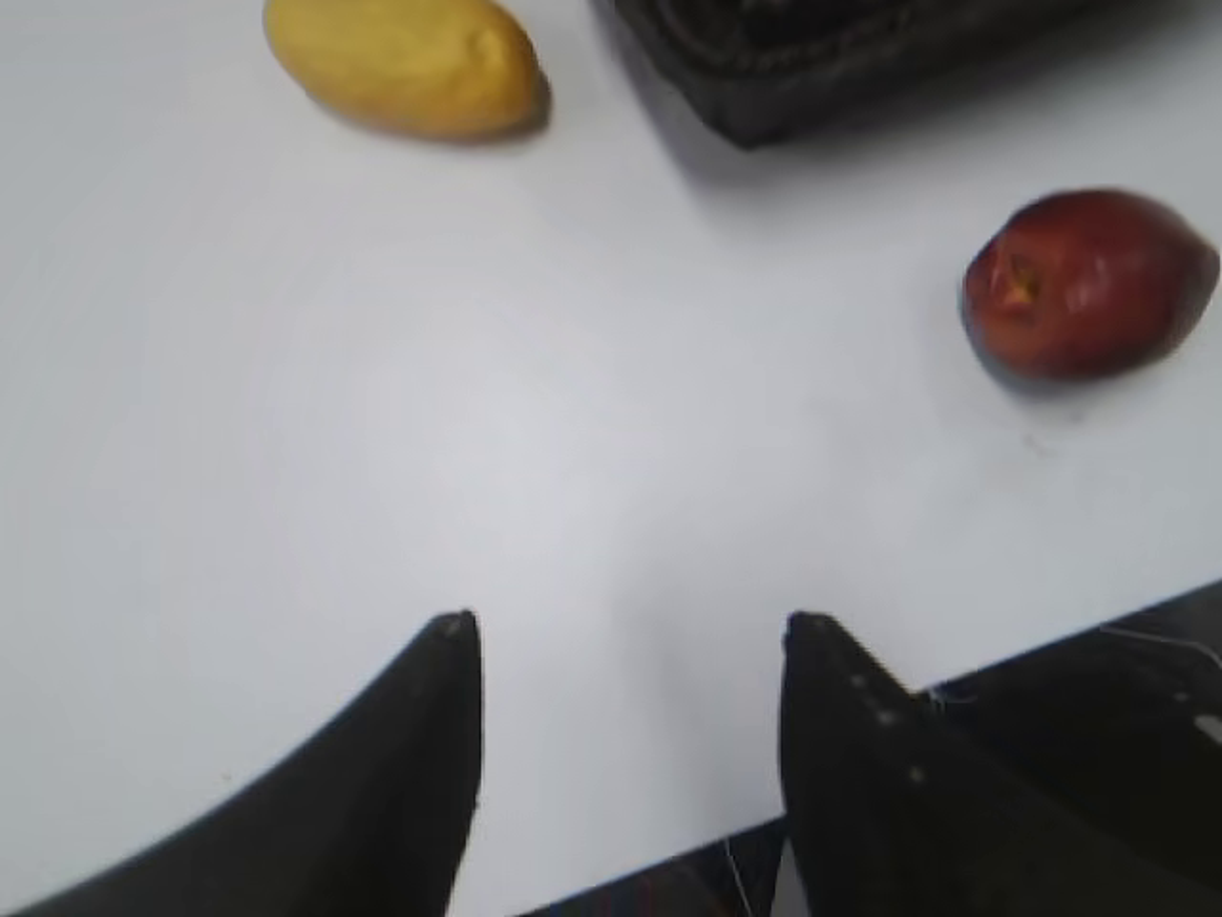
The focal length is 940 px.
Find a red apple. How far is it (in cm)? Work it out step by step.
Location: (1087, 281)
Edges: (1075, 192), (1103, 375)
Apparent span = sqrt((1103 - 1075)^2 + (375 - 192)^2) = 185 px
Real span ≈ 6.8 cm
Distance from the camera = focal length * real span / apparent span = 940 * 6.8 / 185 = 34.6 cm
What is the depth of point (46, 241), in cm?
43.0
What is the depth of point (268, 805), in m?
0.076
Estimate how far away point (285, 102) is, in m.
0.438
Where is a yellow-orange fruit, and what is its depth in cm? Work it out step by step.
Location: (405, 63)
Edges: (287, 71), (543, 71)
Apparent span = 543 - 287 = 256 px
Real span ≈ 11.0 cm
Distance from the camera = focal length * real span / apparent span = 940 * 11.0 / 256 = 40.4 cm
